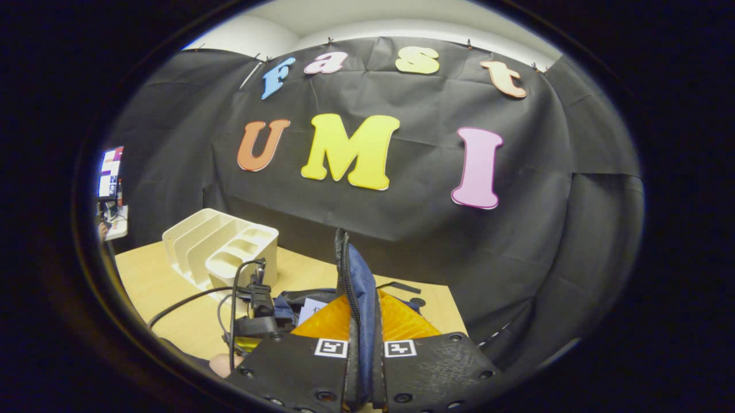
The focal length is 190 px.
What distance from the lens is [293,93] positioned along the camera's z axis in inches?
26.35

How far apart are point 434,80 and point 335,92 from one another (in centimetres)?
43.0

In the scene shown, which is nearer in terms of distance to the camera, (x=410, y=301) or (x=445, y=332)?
(x=445, y=332)

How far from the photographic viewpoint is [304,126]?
0.666 metres

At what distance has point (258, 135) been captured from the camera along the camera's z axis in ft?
2.371

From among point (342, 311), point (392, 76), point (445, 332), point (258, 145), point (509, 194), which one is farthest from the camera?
point (258, 145)

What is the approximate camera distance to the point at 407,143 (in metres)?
0.576

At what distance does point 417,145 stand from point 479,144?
0.720ft

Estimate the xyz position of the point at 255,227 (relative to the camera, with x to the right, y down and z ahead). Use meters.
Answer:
(-0.333, 0.055, 0.462)

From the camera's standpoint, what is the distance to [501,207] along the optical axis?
486 mm

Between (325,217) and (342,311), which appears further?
(325,217)

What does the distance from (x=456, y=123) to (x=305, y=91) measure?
0.694 m

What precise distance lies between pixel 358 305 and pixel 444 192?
51.8 centimetres

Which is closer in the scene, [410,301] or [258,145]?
[410,301]

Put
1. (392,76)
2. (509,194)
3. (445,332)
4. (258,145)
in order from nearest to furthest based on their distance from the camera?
(445,332)
(509,194)
(392,76)
(258,145)

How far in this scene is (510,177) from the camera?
45.8cm

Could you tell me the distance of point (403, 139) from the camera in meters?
0.579

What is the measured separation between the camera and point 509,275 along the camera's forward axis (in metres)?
0.475

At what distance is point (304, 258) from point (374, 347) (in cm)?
70.5

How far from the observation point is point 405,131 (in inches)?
22.66

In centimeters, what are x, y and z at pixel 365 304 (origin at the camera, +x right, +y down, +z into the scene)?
(-0.2, 7.1, 10.8)

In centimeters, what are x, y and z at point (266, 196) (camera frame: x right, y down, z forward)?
(-45.5, -7.3, 71.7)

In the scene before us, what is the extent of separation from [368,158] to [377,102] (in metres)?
0.276
